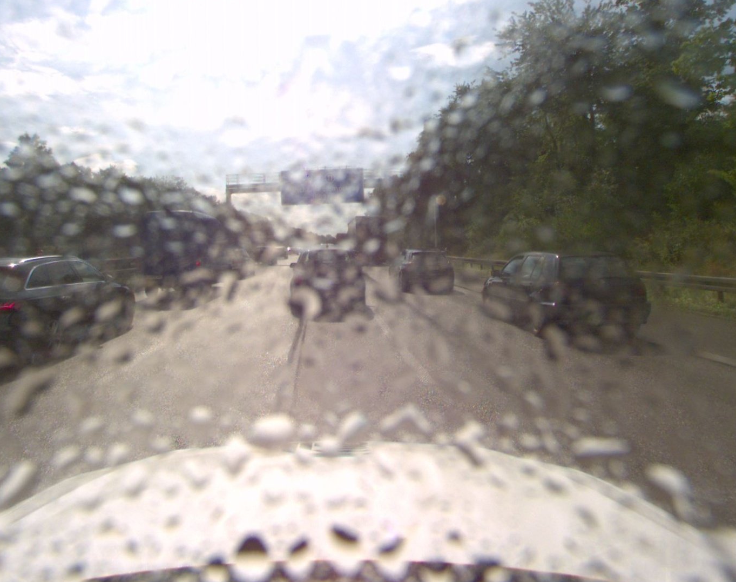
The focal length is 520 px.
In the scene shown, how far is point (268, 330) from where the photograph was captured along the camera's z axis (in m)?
9.51

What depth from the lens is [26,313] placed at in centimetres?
630

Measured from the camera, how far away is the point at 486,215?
1829 inches

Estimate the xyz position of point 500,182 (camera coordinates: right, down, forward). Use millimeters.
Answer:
(13855, -11487, 56392)

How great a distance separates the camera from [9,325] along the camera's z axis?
597 centimetres

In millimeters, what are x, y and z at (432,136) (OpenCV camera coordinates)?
(6194, -14966, 50888)

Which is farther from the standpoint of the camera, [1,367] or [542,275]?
[542,275]

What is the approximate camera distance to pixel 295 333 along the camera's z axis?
913 centimetres

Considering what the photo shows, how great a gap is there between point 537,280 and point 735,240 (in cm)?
1223

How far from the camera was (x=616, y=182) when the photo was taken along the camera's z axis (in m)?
25.9

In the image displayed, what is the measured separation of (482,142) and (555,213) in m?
18.4

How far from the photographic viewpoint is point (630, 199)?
26.2 meters

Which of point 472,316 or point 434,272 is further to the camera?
point 434,272

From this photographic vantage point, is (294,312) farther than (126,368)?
Yes

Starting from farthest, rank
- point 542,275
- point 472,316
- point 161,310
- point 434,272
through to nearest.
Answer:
point 434,272 > point 161,310 > point 472,316 > point 542,275

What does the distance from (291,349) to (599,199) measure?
24.2 m

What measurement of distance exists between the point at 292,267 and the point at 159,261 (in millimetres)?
5413

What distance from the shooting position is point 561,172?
123ft

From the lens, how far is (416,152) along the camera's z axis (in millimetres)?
71409

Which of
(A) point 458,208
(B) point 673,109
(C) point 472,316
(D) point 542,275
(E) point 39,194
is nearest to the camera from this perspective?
(D) point 542,275

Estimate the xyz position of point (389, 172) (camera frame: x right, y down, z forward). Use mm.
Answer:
(1926, -11399, 50230)

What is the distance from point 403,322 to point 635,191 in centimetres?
1987

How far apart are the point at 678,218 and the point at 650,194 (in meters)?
4.49
